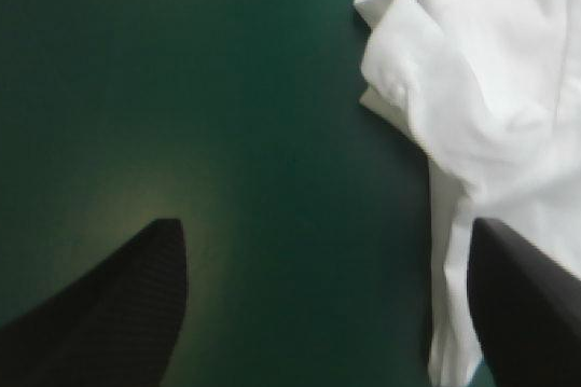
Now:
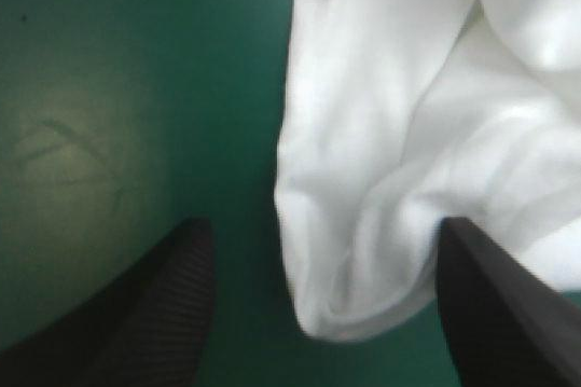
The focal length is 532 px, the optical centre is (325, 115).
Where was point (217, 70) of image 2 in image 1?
[398, 192]
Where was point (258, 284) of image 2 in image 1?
[412, 329]
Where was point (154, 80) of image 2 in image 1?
[362, 194]
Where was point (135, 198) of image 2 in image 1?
[343, 264]
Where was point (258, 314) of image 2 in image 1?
[411, 350]
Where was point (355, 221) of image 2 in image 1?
hidden
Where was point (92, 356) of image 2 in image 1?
on the gripper
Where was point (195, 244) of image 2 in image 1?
on the gripper
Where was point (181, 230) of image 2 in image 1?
on the gripper
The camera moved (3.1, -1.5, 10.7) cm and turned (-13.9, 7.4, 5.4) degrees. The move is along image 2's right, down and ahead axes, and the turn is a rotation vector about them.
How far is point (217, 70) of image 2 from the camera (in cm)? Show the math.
Match in image 1: (398, 192)
Lens distortion: small
With the camera's turn undone = (398, 192) rotated by (13.9, -7.4, -5.4) degrees = (329, 58)
Parallax in x = 329 - 217 = 112 px
Pixels from centre = 329 - 325 = 4 px
Depth = (focal length * move right - pixels from centre * move ahead) / parallax = (532 * 3.1 - 4 * 10.7) / 112 = (1649.2 - 42.8) / 112 = 1606.4 / 112 = 14.3 cm
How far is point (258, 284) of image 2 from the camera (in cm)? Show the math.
Match in image 1: (412, 329)
Lens distortion: small
With the camera's turn undone = (412, 329) rotated by (13.9, -7.4, -5.4) degrees = (352, 183)
Parallax in y = 183 - 284 = -101 px
Pixels from centre = 183 - 115 = 68 px
Depth = (focal length * move down - pixels from centre * move ahead) / parallax = (532 * (-1.5) - 68 * 10.7) / (-101) = (-798 - 727.6) / (-101) = -1525.6 / (-101) = 15.1 cm
